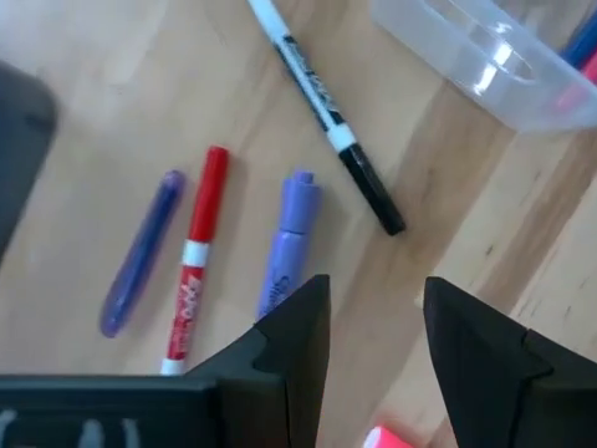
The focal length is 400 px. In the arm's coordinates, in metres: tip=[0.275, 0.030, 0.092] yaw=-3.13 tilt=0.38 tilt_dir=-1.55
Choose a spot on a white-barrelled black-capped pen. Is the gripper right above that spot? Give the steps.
White-barrelled black-capped pen: pixel (340, 136)
Going straight down, the gripper lands at: (369, 272)
Error right in the image ≈ -0.014 m
Error up in the image ≈ 0.064 m
Image right, in the arm's axes = (cos(yaw), sin(yaw)) = (cos(-3.13), sin(-3.13)) = (-1.000, -0.012)
Image up, in the arm's axes = (-sin(yaw), cos(yaw)) = (0.012, -1.000)
Move = error right × image right + error up × image up = -0.014 × (-1.000, -0.012) + 0.064 × (0.012, -1.000) = (0.015, -0.064) m
New position = tip + move = (0.275, 0.030) + (0.015, -0.064) = (0.290, -0.034) m
Distance to move = √(0.015² + (-0.064)²) = 0.066 m
Lined up (within 0.02 m)? 0.066 ≥ 0.02, so no
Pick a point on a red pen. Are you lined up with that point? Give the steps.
Red pen: pixel (213, 178)
Going straight down, the gripper lands at: (369, 272)
Error right in the image ≈ -0.074 m
Error up in the image ≈ 0.046 m
Image right, in the arm's axes = (cos(yaw), sin(yaw)) = (cos(-3.13), sin(-3.13)) = (-1.000, -0.012)
Image up, in the arm's axes = (-sin(yaw), cos(yaw)) = (0.012, -1.000)
Move = error right × image right + error up × image up = -0.074 × (-1.000, -0.012) + 0.046 × (0.012, -1.000) = (0.075, -0.045) m
New position = tip + move = (0.275, 0.030) + (0.075, -0.045) = (0.350, -0.015) m
Distance to move = √(0.075² + (-0.045)²) = 0.087 m
Lined up (within 0.02 m)? 0.087 ≥ 0.02, so no
